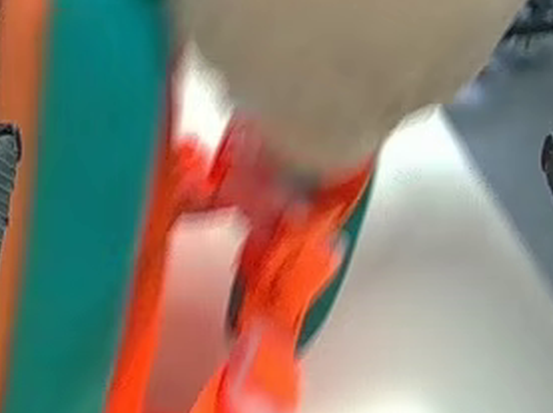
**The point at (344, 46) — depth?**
approx. 15.5 centimeters

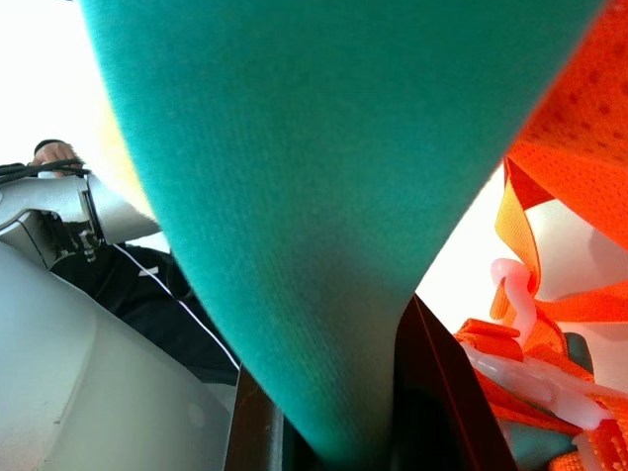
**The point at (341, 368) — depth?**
approx. 5.4 centimeters

